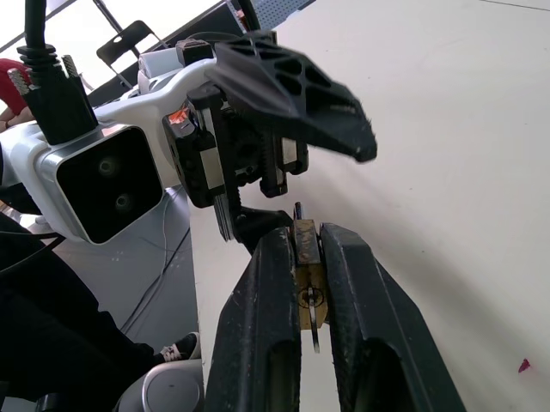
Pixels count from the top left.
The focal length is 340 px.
What's the distance to the surface at (47, 81) from the camera position in m? Reply in plain English. Answer: About 0.116 metres.
the surface at (186, 368) or the surface at (53, 189) nearer to camera
Reply in plain English. Answer: It looks like the surface at (53, 189) is nearer.
In terms of depth, which comes first from the camera: the surface at (323, 232) or the surface at (192, 40)? Reply in plain English. Answer: The surface at (323, 232) is the nearer one.
How far away from the viewer does the surface at (500, 341) sit in m? Reply in plain English. Answer: Its depth is about 0.157 metres.
How far from the surface at (192, 40) is the surface at (500, 341) in m? Reply in plain English. Answer: They're about 0.210 metres apart.
Looking at this photo, what's the depth of the surface at (473, 347) in m? Reply in plain English. Answer: I'd estimate 0.160 metres.
Please give distance of the surface at (323, 232) from the surface at (47, 81). I need it in m. Reply in plain English. Answer: Somewhere around 0.108 metres.
